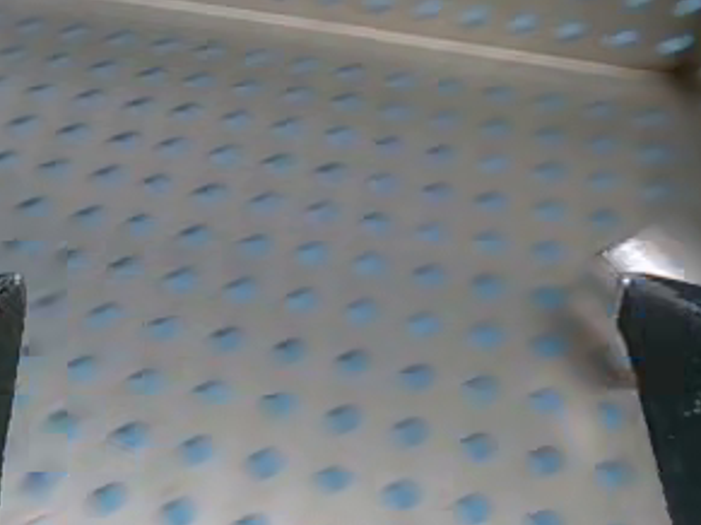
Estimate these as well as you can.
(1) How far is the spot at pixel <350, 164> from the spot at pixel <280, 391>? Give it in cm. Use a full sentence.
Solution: The direct distance between the spot at pixel <350, 164> and the spot at pixel <280, 391> works out to 7.4 cm.
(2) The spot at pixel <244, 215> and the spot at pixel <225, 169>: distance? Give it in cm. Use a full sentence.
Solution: The spot at pixel <244, 215> and the spot at pixel <225, 169> are 1.7 cm apart.
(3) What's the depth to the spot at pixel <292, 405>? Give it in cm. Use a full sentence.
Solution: From the lens, the spot at pixel <292, 405> is about 21.3 cm away.
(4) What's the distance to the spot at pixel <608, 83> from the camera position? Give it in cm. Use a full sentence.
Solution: The range from the camera to the spot at pixel <608, 83> is 29.2 cm.
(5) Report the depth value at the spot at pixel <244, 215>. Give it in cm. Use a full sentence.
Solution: From the viewpoint of this photo, the spot at pixel <244, 215> is 24.6 cm away.
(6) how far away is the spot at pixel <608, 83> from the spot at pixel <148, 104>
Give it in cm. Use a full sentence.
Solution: The spot at pixel <148, 104> and the spot at pixel <608, 83> sit about 13.7 cm from each other.
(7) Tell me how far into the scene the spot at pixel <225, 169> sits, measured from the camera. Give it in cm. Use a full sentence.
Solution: The distance from the camera to the spot at pixel <225, 169> comes out to 25.5 cm.
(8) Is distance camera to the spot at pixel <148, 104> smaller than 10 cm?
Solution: no
